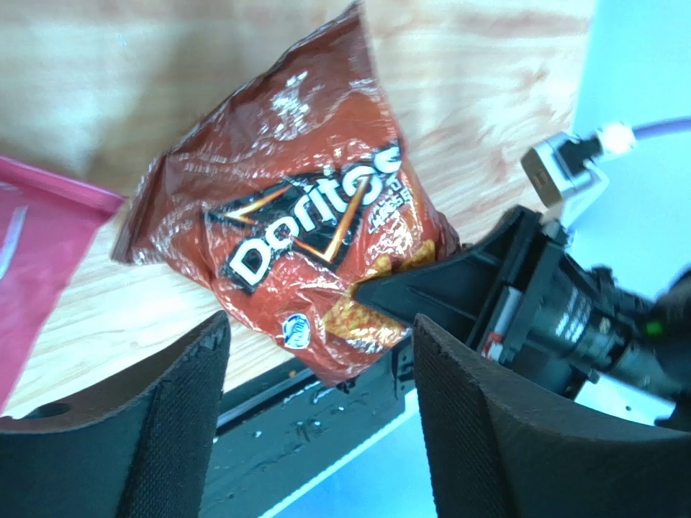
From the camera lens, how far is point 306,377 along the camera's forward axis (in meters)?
0.426

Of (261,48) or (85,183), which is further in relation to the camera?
(261,48)

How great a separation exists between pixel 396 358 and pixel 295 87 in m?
0.350

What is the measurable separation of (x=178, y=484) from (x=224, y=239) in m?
0.134

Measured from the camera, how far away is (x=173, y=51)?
0.253m

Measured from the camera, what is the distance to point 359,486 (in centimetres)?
53.8

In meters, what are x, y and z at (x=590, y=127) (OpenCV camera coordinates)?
(0.329, -0.177, 0.645)

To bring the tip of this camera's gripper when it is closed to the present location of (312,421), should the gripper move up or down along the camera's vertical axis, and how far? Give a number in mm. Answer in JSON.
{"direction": "down", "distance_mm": 135}

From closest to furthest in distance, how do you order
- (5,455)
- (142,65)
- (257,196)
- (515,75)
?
(5,455) < (257,196) < (142,65) < (515,75)

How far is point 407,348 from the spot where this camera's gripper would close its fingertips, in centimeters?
36.7

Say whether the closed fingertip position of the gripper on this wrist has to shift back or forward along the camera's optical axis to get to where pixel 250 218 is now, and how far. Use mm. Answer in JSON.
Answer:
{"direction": "forward", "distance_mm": 67}

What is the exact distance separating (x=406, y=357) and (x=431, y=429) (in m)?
0.390

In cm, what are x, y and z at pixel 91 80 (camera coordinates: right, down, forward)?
(-12.9, -9.1, 23.0)

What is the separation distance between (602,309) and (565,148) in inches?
4.23

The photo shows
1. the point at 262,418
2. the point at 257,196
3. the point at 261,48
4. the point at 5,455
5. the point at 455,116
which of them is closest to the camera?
the point at 5,455

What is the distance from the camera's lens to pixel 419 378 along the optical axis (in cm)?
13.7

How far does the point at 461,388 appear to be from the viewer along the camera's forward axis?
0.318 feet

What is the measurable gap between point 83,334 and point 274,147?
6.56 inches

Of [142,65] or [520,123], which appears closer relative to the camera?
[142,65]

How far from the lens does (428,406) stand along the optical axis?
0.124 metres

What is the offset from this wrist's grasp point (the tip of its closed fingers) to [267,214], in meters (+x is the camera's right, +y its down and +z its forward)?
(-0.028, -0.041, 0.068)

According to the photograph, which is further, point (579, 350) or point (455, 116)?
point (455, 116)

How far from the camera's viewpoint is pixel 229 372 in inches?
14.02

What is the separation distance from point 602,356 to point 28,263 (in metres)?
0.296

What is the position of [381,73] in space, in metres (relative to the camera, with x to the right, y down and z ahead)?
(0.027, -0.143, 0.362)

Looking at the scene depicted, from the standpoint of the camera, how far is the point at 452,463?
0.103 meters

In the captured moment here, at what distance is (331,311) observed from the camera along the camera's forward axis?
9.73 inches
